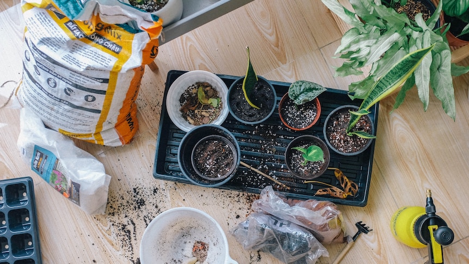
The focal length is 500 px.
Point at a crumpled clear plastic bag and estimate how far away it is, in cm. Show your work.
Position in the image: (304, 214)
Endpoints: (260, 197), (344, 229)
Span in the image = √((344 − 260)² + (229 − 197)²) = 90 px
Real span ≈ 21.5 cm
Depth = focal length × real span ÷ span in the image = 500 × 21.5 ÷ 90 = 119.4 cm
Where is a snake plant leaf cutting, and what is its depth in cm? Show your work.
Position in the image: (388, 85)
Endpoints: (347, 132), (434, 44)
Span in the image = √((434 − 347)² + (132 − 44)²) = 124 px
Real span ≈ 23.0 cm
Depth = focal length × real span ÷ span in the image = 500 × 23.0 ÷ 124 = 92.7 cm
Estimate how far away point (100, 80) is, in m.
1.10
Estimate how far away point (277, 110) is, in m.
1.24
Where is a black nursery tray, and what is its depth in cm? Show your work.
Position in the image: (271, 150)
Endpoints: (158, 139), (372, 161)
Span in the image = √((372 − 158)² + (161 − 139)²) = 215 px
Real span ≈ 53.6 cm
Depth = focal length × real span ÷ span in the image = 500 × 53.6 ÷ 215 = 124.7 cm
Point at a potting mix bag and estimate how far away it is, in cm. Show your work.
Position in the image: (63, 164)
Endpoints: (20, 122), (105, 205)
Span in the image = √((105 − 20)² + (205 − 122)²) = 119 px
Real span ≈ 29.0 cm
Depth = focal length × real span ÷ span in the image = 500 × 29.0 ÷ 119 = 121.8 cm
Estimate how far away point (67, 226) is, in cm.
127.8
